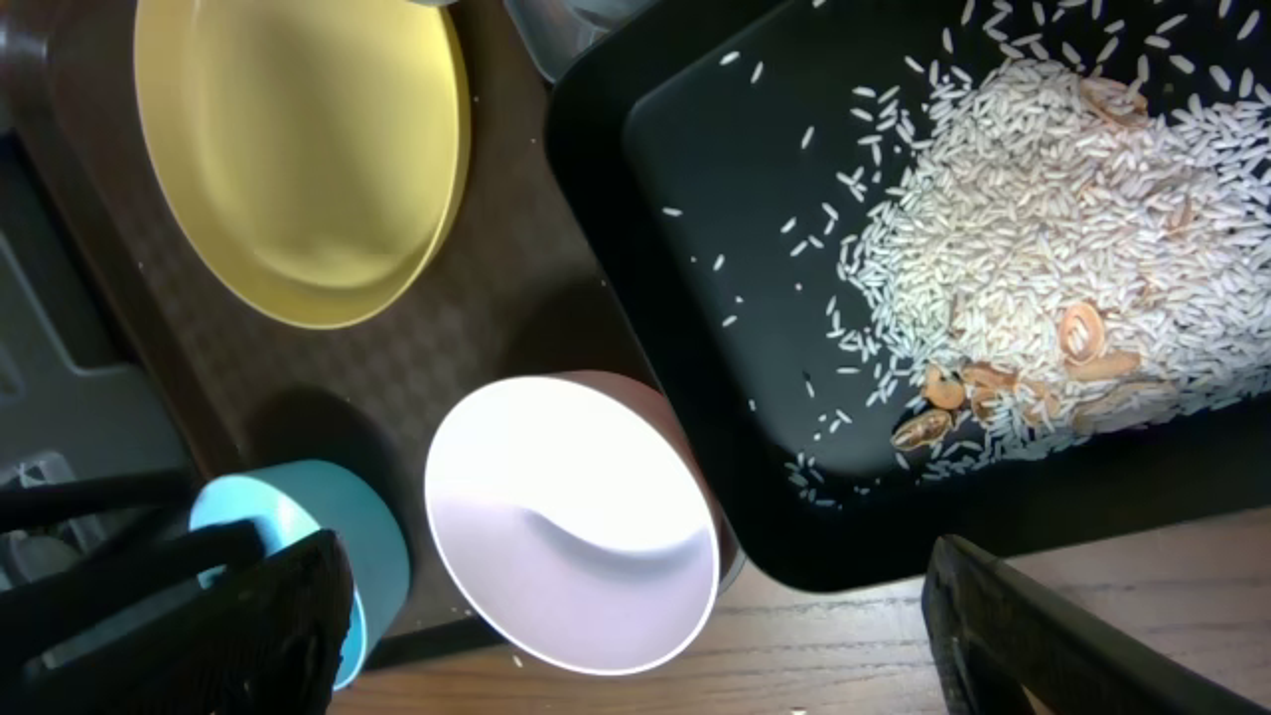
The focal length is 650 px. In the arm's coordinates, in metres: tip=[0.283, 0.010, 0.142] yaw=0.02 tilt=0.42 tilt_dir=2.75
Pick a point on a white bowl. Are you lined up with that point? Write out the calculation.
White bowl: pixel (570, 513)
Spot straight below the gripper: (794, 348)
Error right in the picture: about -0.093 m
Error up in the picture: about -0.085 m
Picture right, in the arm's axes = (cos(yaw), sin(yaw)) = (cos(0.02), sin(0.02)) = (1.000, 0.020)
Picture up, in the arm's axes = (-sin(yaw), cos(yaw)) = (-0.020, 1.000)
Move = error right * picture right + error up * picture up = -0.093 * (1.000, 0.020) + (-0.085) * (-0.020, 1.000) = (-0.091, -0.087) m
Target = tip + move = (0.283, 0.010) + (-0.091, -0.087) = (0.192, -0.077) m
Length of the move = sqrt((-0.091)^2 + (-0.087)^2) = 0.126 m
Lined up (within 0.02 m)? 0.126 >= 0.02, so no
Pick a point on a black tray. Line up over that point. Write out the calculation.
Black tray: pixel (668, 136)
Spot straight below the gripper: (794, 348)
Error right in the picture: about -0.050 m
Error up in the picture: about 0.074 m
Picture right, in the arm's axes = (cos(yaw), sin(yaw)) = (cos(0.02), sin(0.02)) = (1.000, 0.020)
Picture up, in the arm's axes = (-sin(yaw), cos(yaw)) = (-0.020, 1.000)
Move = error right * picture right + error up * picture up = -0.050 * (1.000, 0.020) + 0.074 * (-0.020, 1.000) = (-0.051, 0.073) m
Target = tip + move = (0.283, 0.010) + (-0.051, 0.073) = (0.232, 0.083) m
Length of the move = sqrt((-0.051)^2 + 0.073^2) = 0.089 m
Lined up before moving (within 0.02 m)? 0.089 >= 0.02, so no
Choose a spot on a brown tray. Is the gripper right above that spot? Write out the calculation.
Brown tray: pixel (284, 394)
Spot straight below the gripper: (794, 348)
Error right in the picture: about -0.267 m
Error up in the picture: about -0.053 m
Picture right, in the arm's axes = (cos(yaw), sin(yaw)) = (cos(0.02), sin(0.02)) = (1.000, 0.020)
Picture up, in the arm's axes = (-sin(yaw), cos(yaw)) = (-0.020, 1.000)
Move = error right * picture right + error up * picture up = -0.267 * (1.000, 0.020) + (-0.053) * (-0.020, 1.000) = (-0.266, -0.058) m
Target = tip + move = (0.283, 0.010) + (-0.266, -0.058) = (0.017, -0.048) m
Length of the move = sqrt((-0.266)^2 + (-0.058)^2) = 0.272 m
Lined up (within 0.02 m)? 0.272 >= 0.02, so no
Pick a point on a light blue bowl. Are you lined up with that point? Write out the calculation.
Light blue bowl: pixel (298, 497)
Spot straight below the gripper: (794, 348)
Error right in the picture: about -0.212 m
Error up in the picture: about -0.082 m
Picture right, in the arm's axes = (cos(yaw), sin(yaw)) = (cos(0.02), sin(0.02)) = (1.000, 0.020)
Picture up, in the arm's axes = (-sin(yaw), cos(yaw)) = (-0.020, 1.000)
Move = error right * picture right + error up * picture up = -0.212 * (1.000, 0.020) + (-0.082) * (-0.020, 1.000) = (-0.210, -0.086) m
Target = tip + move = (0.283, 0.010) + (-0.210, -0.086) = (0.073, -0.076) m
Length of the move = sqrt((-0.210)^2 + (-0.086)^2) = 0.227 m
Lined up (within 0.02 m)? 0.227 >= 0.02, so no
